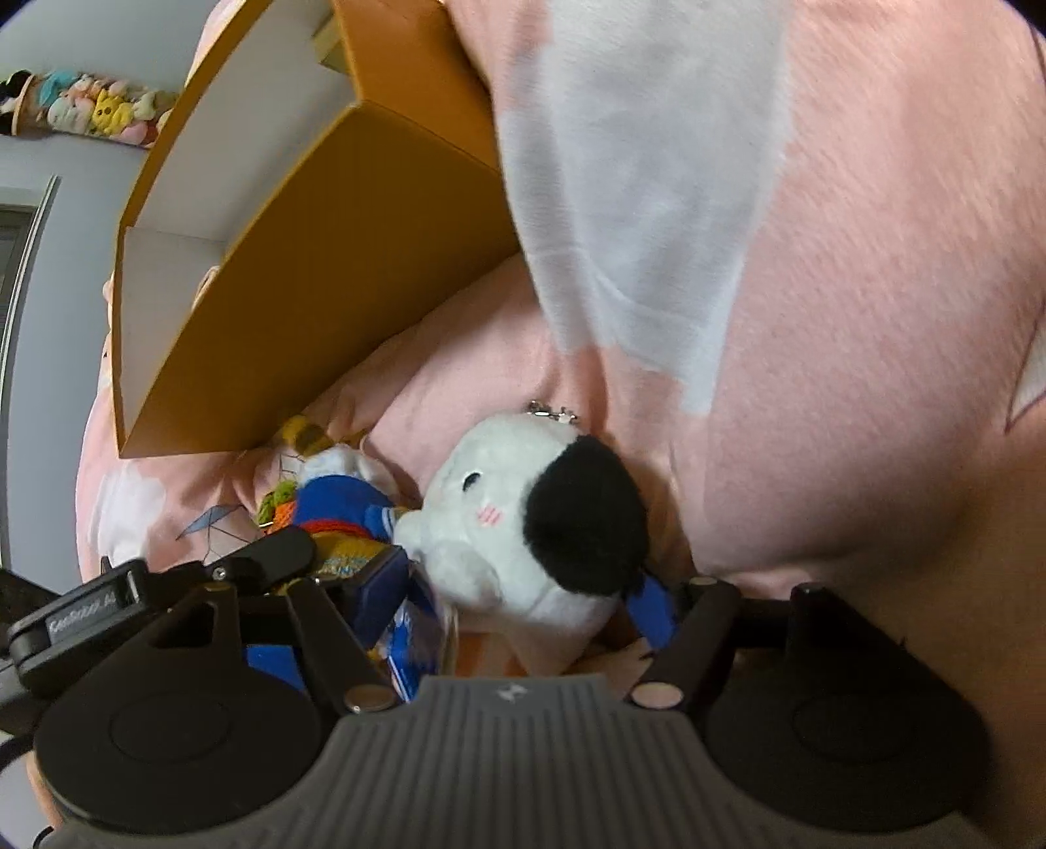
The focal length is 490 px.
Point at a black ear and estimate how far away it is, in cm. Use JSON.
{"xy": [582, 514], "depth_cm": 11.4}
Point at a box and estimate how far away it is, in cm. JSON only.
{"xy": [343, 204], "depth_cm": 13.8}
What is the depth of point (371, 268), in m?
0.18
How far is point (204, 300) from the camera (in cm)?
15.2
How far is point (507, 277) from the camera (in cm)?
20.1
